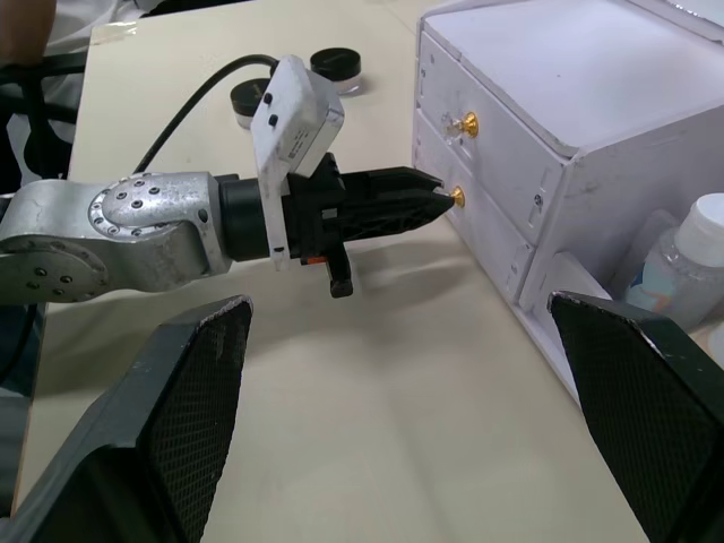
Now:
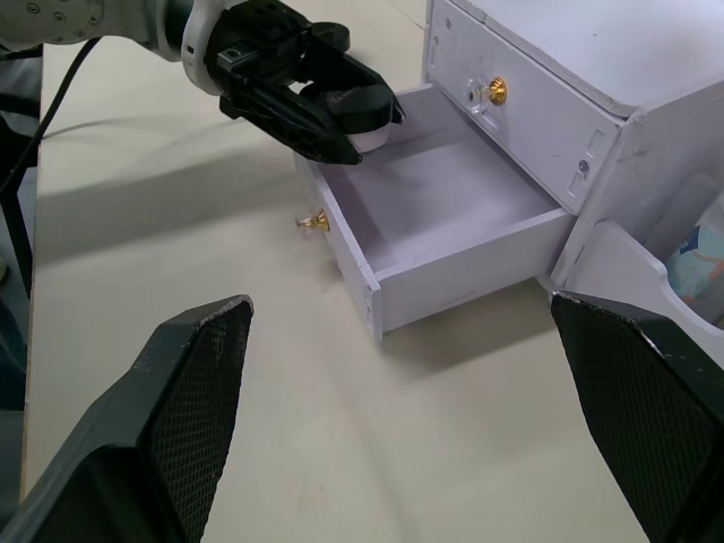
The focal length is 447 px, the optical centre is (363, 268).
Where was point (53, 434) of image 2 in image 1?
[54, 420]
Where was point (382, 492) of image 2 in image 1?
[335, 495]
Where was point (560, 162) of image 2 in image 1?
[520, 194]
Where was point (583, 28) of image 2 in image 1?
[550, 69]
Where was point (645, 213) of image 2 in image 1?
[608, 245]
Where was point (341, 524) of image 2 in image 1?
[293, 521]
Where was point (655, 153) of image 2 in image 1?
[605, 190]
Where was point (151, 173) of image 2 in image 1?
hidden
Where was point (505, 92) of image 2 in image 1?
[476, 126]
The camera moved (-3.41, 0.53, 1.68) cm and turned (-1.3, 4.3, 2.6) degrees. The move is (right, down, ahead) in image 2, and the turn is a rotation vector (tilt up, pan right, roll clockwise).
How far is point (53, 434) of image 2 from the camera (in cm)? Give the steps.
Match in image 1: (54, 420)
Lens distortion: small
Corrected for the turn = (54, 420) rotated by (1.3, -4.3, -2.6) degrees = (12, 432)
Shift in x = 12 - 53 = -41 px
Pixels from centre = 12 - 363 = -351 px
Depth = (focal length * move right - pixels from centre * move ahead) / shift = (447 * (-3.41) - (-351) * 1.68) / (-41) = (-1524.27 - (-589.68)) / (-41) = -934.59 / (-41) = 22.8 cm
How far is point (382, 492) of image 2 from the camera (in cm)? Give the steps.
Match in image 1: (335, 495)
Lens distortion: small
Corrected for the turn = (335, 495) rotated by (1.3, -4.3, -2.6) degrees = (312, 486)
Shift in x = 312 - 382 = -70 px
Pixels from centre = 312 - 363 = -51 px
Depth = (focal length * move right - pixels from centre * move ahead) / shift = (447 * (-3.41) - (-51) * 1.68) / (-70) = (-1524.27 - (-85.68)) / (-70) = -1438.59 / (-70) = 20.6 cm
